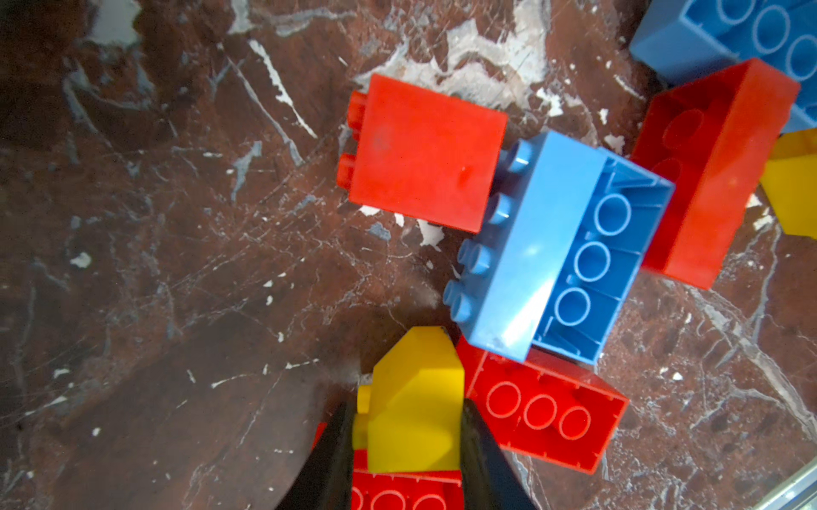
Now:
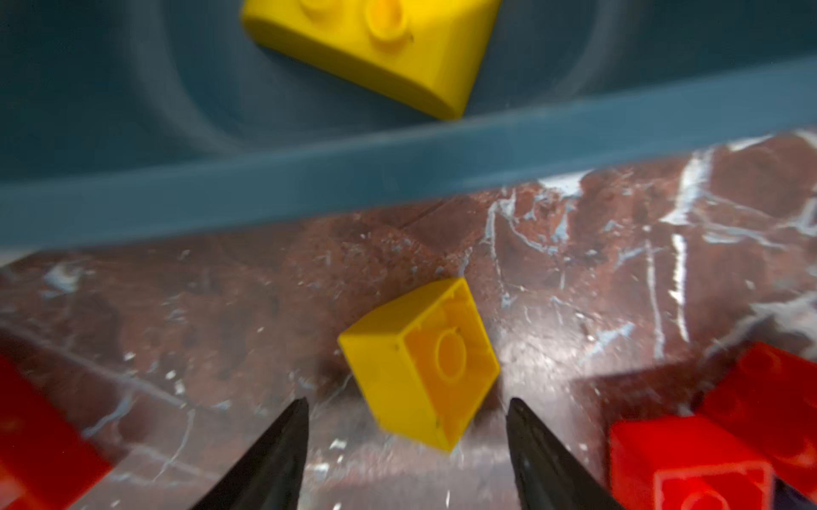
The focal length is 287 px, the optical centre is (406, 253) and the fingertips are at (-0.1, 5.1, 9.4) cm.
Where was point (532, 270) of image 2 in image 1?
[140, 129]
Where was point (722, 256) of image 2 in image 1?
[303, 45]
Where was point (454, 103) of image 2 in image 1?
out of view
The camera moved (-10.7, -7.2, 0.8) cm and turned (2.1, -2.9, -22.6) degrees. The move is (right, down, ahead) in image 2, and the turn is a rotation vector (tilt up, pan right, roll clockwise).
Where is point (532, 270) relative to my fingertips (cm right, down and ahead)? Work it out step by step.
Same point in image 1: (140, 129)
Lens distortion: small
Corrected for the turn = (140, 129) rotated by (-2.1, 2.9, 22.6) degrees = (231, 62)
Parallax in x = 231 - 532 = -301 px
Pixels from centre = 231 - 406 = -175 px
Depth = (focal length * move right - pixels from centre * move ahead) / parallax = (287 * (-10.7) - (-175) * 0.8) / (-301) = (-3070.9 - (-140)) / (-301) = -2930.9 / (-301) = 9.7 cm
Right of the camera = (x - centre x) * depth / focal length = (532 - 406) * 9.7 / 287 = 4.3 cm
Down from the camera = (y - centre y) * depth / focal length = (270 - 253) * 9.7 / 287 = 0.6 cm
Offset = (right, down, depth) - fingertips = (4.3, 0.6, 9.7) - (-0.1, 5.1, 9.4) = (4.4, -4.5, 0.3) cm
Between the fingers? no
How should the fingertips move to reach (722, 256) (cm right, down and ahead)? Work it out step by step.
Same point in image 1: (303, 45)
Lens distortion: small
Corrected for the turn = (303, 45) rotated by (-2.1, 2.9, 22.6) degrees = (403, 43)
Parallax in x = 403 - 722 = -319 px
Pixels from centre = 403 - 406 = -3 px
Depth = (focal length * move right - pixels from centre * move ahead) / parallax = (287 * (-10.7) - (-3) * 0.8) / (-319) = (-3070.9 - (-2.4)) / (-319) = -3068.5 / (-319) = 9.6 cm
Right of the camera = (x - centre x) * depth / focal length = (722 - 406) * 9.6 / 287 = 10.6 cm
Down from the camera = (y - centre y) * depth / focal length = (256 - 253) * 9.6 / 287 = 0.1 cm
Offset = (right, down, depth) - fingertips = (10.6, 0.1, 9.6) - (-0.1, 5.1, 9.4) = (10.7, -5.0, 0.2) cm
Between the fingers? no
